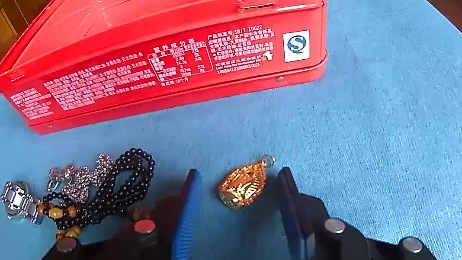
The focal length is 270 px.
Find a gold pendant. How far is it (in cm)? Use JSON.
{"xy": [243, 188], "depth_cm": 12.0}
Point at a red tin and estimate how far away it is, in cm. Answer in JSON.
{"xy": [170, 37], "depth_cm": 13.3}
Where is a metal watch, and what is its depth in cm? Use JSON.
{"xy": [19, 201], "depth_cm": 12.5}
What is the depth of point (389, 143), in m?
0.127
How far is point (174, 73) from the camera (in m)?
0.152
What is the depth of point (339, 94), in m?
0.156
